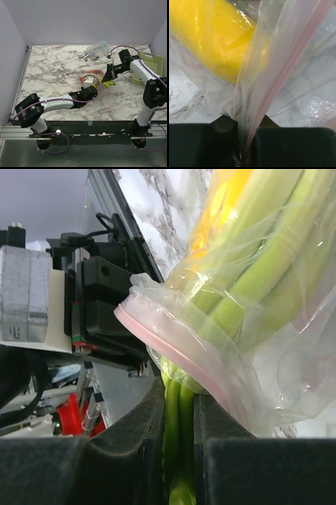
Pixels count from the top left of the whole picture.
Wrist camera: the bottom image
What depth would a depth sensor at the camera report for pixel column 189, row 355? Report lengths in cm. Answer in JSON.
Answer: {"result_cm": 11.9}
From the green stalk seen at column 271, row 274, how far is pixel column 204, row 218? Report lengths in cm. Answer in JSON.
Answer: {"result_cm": 4.4}
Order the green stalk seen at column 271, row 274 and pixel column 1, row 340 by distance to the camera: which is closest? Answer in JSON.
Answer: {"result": "green stalk seen at column 271, row 274"}
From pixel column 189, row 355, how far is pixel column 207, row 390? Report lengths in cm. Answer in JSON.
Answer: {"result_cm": 1.6}
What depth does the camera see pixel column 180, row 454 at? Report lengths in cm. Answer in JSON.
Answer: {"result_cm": 4.0}
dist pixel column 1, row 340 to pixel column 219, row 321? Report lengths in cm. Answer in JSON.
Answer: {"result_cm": 11.8}
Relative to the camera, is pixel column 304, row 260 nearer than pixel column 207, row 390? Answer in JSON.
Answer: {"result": false}
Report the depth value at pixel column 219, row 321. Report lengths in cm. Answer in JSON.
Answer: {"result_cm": 13.7}
